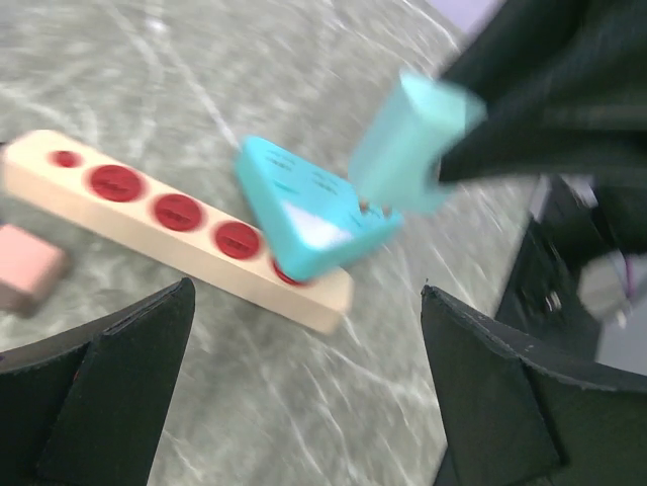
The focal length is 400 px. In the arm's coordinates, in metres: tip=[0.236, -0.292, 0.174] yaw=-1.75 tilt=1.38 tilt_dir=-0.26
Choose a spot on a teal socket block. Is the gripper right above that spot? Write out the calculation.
Teal socket block: at (315, 228)
Where the gripper would land: (233, 366)
Offset right in the picture ~ 0.036 m
Offset up in the picture ~ 0.085 m
Picture right, in the arm's axes = (cos(yaw), sin(yaw)) = (cos(-1.75), sin(-1.75)) = (-0.178, -0.984)
Picture up, in the arm's axes = (-sin(yaw), cos(yaw)) = (0.984, -0.178)
Move = offset right * picture right + offset up * picture up = 0.036 * (-0.178, -0.984) + 0.085 * (0.984, -0.178) = (0.077, -0.051) m
New position = tip + move = (0.236, -0.292) + (0.077, -0.051) = (0.313, -0.343) m
Length of the move = sqrt(0.077**2 + (-0.051)**2) = 0.092 m
Lined up (within 0.02 m)? 0.092 >= 0.02, so no
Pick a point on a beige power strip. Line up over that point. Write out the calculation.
Beige power strip: at (55, 172)
Where the gripper would land: (233, 366)
Offset right in the picture ~ -0.133 m
Offset up in the picture ~ 0.102 m
Picture right, in the arm's axes = (cos(yaw), sin(yaw)) = (cos(-1.75), sin(-1.75)) = (-0.178, -0.984)
Picture up, in the arm's axes = (-sin(yaw), cos(yaw)) = (0.984, -0.178)
Move = offset right * picture right + offset up * picture up = -0.133 * (-0.178, -0.984) + 0.102 * (0.984, -0.178) = (0.124, 0.113) m
New position = tip + move = (0.236, -0.292) + (0.124, 0.113) = (0.360, -0.179) m
Length of the move = sqrt(0.124**2 + 0.113**2) = 0.168 m
Lined up to begin with (within 0.02 m)? 0.168 >= 0.02, so no
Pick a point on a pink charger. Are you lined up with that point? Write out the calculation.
Pink charger: at (32, 263)
Where the gripper would land: (233, 366)
Offset right in the picture ~ -0.132 m
Offset up in the picture ~ 0.044 m
Picture right, in the arm's axes = (cos(yaw), sin(yaw)) = (cos(-1.75), sin(-1.75)) = (-0.178, -0.984)
Picture up, in the arm's axes = (-sin(yaw), cos(yaw)) = (0.984, -0.178)
Move = offset right * picture right + offset up * picture up = -0.132 * (-0.178, -0.984) + 0.044 * (0.984, -0.178) = (0.067, 0.122) m
New position = tip + move = (0.236, -0.292) + (0.067, 0.122) = (0.303, -0.170) m
Length of the move = sqrt(0.067**2 + 0.122**2) = 0.139 m
Lined up (within 0.02 m)? 0.139 >= 0.02, so no
